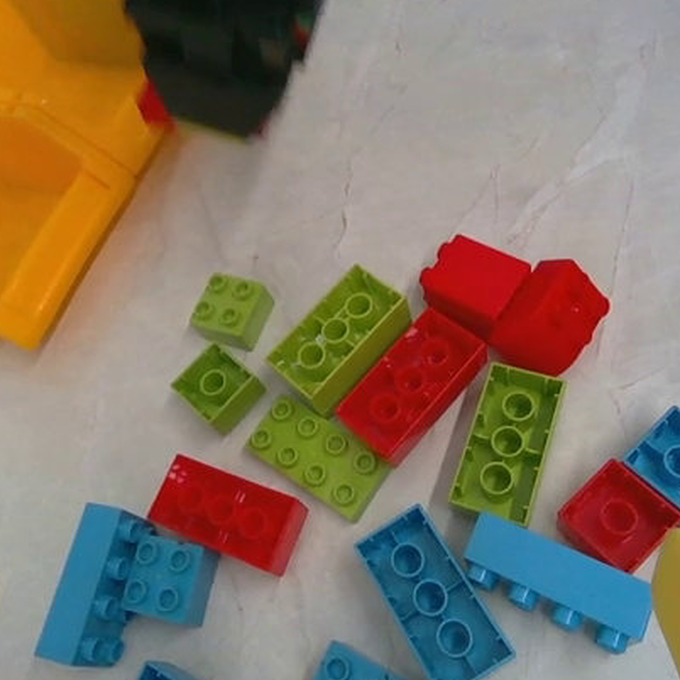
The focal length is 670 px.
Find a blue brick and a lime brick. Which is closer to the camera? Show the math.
Blue brick: at (455, 638), depth: about 24.9 cm
Lime brick: at (295, 440), depth: about 30.7 cm
Depths: 24.9 < 30.7
Closer: blue brick
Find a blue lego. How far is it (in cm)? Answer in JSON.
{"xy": [538, 567], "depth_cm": 23.6}
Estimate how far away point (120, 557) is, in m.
0.285
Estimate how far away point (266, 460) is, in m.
0.307
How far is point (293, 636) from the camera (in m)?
0.276
